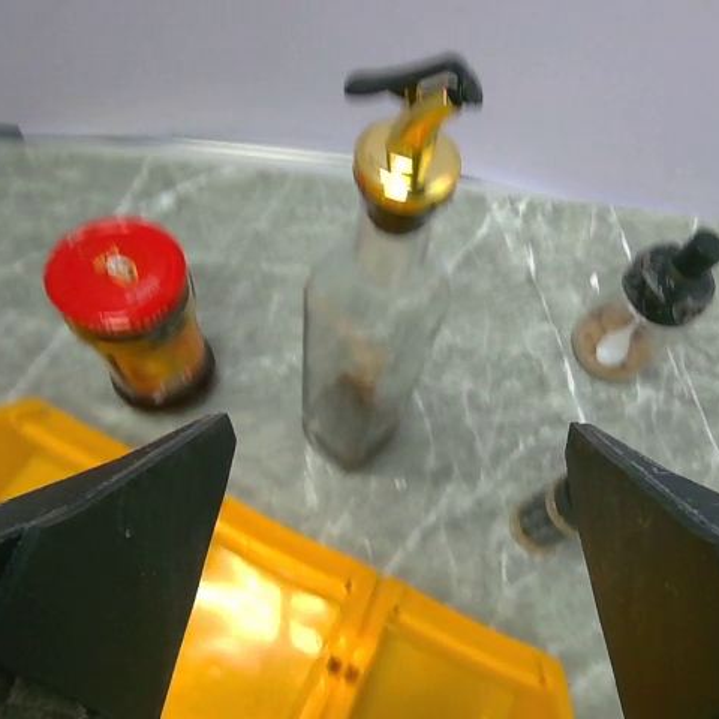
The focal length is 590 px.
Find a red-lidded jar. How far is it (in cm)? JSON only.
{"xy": [119, 285], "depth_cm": 28.8}
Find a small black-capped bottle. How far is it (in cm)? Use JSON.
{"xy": [665, 291], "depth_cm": 38.5}
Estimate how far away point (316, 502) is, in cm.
39.2
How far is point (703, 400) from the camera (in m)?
0.49
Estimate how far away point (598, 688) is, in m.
0.37
